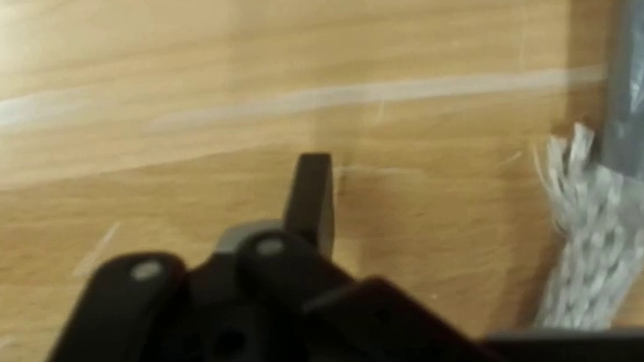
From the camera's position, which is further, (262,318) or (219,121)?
(219,121)

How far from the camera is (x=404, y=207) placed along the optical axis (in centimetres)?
16.4

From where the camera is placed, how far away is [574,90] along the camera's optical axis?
6.06 inches

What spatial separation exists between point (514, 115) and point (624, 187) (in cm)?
3.1

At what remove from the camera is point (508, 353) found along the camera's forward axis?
0.086 meters

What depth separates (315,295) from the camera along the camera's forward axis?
0.098 meters

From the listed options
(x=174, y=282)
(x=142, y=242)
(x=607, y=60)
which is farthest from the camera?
(x=142, y=242)

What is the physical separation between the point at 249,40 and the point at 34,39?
51 millimetres

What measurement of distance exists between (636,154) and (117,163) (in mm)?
124

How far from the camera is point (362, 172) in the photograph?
0.164 m

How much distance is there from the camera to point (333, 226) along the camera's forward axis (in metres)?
0.167

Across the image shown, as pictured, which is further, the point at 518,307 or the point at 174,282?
the point at 518,307

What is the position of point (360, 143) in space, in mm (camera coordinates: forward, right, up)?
(162, 10, 9)

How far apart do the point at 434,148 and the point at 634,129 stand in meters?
0.047

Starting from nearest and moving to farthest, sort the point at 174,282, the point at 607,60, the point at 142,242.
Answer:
1. the point at 174,282
2. the point at 607,60
3. the point at 142,242

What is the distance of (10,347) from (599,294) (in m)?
0.149

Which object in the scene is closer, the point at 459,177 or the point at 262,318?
the point at 262,318

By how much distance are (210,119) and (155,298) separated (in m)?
0.069

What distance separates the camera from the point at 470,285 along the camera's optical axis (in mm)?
166

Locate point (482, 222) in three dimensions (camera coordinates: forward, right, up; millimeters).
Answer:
(163, 40, -10)

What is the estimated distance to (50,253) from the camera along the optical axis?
0.175 meters

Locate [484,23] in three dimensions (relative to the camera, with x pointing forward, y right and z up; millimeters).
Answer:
(154, 39, 38)

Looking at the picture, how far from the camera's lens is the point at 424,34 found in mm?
156
